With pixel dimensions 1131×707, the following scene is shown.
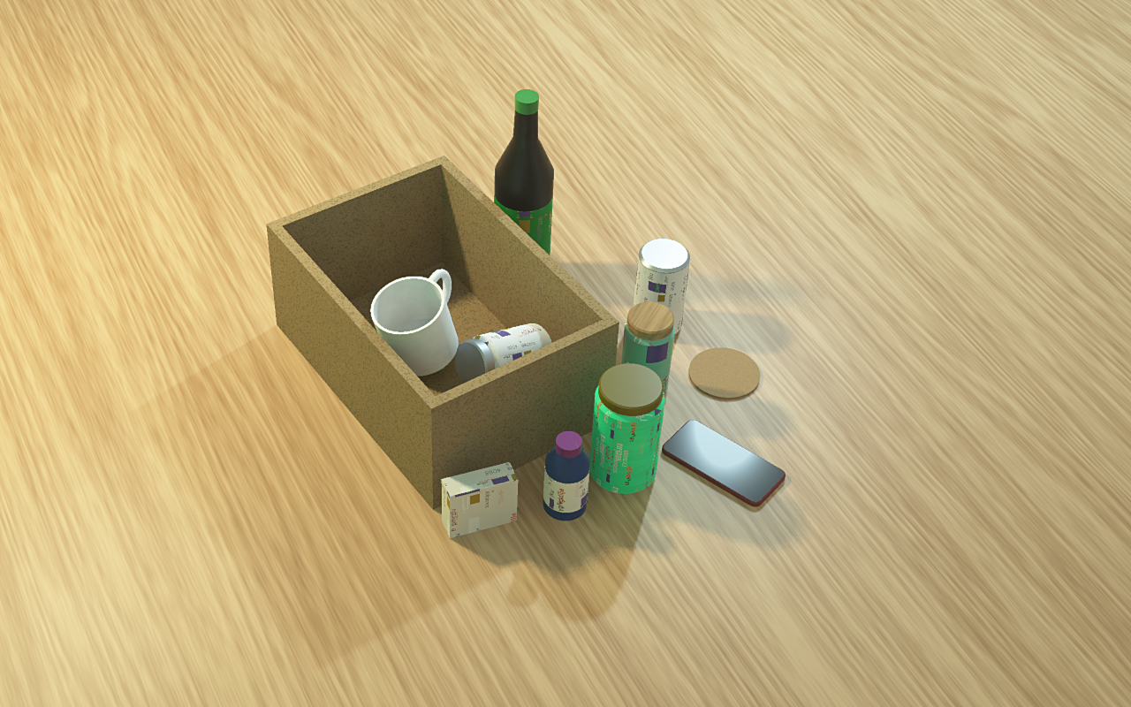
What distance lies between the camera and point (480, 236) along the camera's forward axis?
214.4cm

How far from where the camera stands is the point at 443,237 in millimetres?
2239

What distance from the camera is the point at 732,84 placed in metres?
2.62

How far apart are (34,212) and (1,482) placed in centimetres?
50.4

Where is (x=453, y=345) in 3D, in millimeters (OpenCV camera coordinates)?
(-132, -9, 1965)

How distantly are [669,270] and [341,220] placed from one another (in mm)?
419

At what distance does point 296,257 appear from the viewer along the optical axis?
2013 mm

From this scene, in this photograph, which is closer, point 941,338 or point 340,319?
point 340,319

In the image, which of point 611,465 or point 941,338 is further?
point 941,338

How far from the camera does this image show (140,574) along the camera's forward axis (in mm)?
1870

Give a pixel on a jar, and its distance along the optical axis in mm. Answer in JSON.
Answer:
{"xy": [649, 338], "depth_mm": 2004}

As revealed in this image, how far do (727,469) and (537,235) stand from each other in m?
0.40

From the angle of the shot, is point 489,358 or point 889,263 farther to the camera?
point 889,263

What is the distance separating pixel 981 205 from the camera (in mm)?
2421

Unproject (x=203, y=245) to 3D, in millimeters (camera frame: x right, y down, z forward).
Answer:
(-495, -148, 2282)

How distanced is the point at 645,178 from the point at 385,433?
65.3cm

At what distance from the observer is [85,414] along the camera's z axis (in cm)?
204.3

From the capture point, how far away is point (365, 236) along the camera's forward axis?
2154 mm
